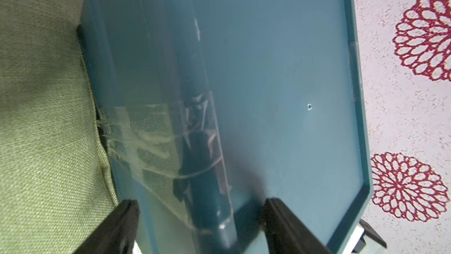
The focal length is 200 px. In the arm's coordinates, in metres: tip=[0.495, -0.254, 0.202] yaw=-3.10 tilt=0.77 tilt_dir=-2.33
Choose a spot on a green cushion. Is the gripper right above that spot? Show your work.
Green cushion: at (27, 195)
Spot straight below the gripper: (205, 209)
Offset right in the picture ~ -0.075 m
Offset up in the picture ~ -0.005 m, after correcting for the viewing angle (in raw pixels, the point is above the landing spot)
Picture right, in the arm's axes = (cos(yaw), sin(yaw)) = (cos(-3.10), sin(-3.10)) = (-0.999, -0.042)
Picture up, in the arm's axes = (-sin(yaw), cos(yaw)) = (0.042, -0.999)
Move = offset right * picture right + offset up * picture up = -0.075 * (-0.999, -0.042) + (-0.005) * (0.042, -0.999) = (0.075, 0.008) m
New position = tip + move = (0.495, -0.254) + (0.075, 0.008) = (0.570, -0.246) m
Length of the move = sqrt(0.075**2 + 0.008**2) = 0.075 m
Lined up (within 0.02 m)? 0.075 >= 0.02, so no
